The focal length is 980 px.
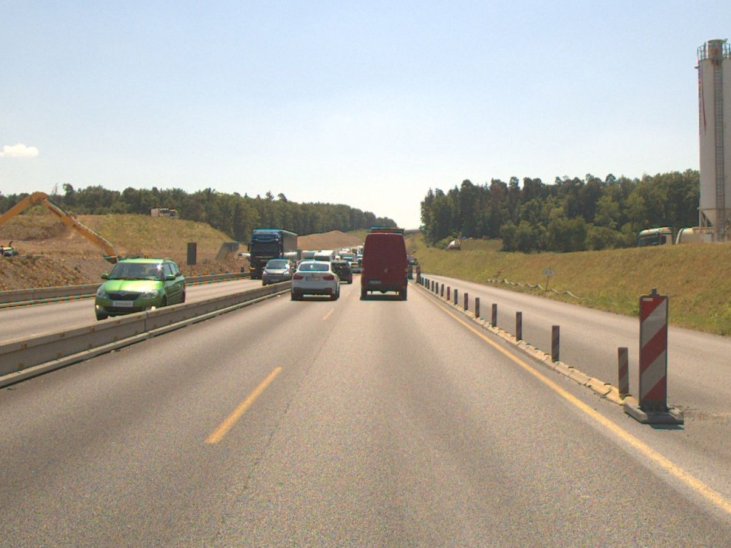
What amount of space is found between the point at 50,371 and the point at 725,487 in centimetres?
932

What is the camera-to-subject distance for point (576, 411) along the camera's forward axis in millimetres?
10210

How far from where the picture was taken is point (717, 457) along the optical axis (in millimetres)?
7893

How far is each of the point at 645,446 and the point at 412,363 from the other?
7.11m

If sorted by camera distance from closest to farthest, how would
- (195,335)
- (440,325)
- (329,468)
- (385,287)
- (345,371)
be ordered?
(329,468)
(345,371)
(195,335)
(440,325)
(385,287)

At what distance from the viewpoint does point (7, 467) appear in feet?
24.5

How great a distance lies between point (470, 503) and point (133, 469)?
2.60m

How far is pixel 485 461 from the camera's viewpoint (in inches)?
302

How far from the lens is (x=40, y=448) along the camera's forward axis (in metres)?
8.15

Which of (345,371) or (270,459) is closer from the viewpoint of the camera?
(270,459)

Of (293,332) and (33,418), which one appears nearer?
(33,418)

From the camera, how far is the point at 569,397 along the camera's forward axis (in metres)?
11.4

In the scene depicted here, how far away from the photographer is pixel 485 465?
759cm

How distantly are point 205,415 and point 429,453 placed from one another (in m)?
2.91

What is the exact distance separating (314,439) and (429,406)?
7.66ft

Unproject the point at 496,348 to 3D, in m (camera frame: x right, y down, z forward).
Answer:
(2.39, 1.29, 17.91)

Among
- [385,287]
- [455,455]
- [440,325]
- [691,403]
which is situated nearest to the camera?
[455,455]

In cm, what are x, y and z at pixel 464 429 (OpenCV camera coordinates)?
(92, 137, 905)

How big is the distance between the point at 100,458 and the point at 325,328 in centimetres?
1496

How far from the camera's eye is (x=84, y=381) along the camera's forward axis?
1254 cm

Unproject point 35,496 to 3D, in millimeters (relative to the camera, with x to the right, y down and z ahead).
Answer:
(-2150, 1383, 6515)

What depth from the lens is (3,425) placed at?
9.35 meters

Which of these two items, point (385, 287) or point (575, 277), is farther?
point (575, 277)
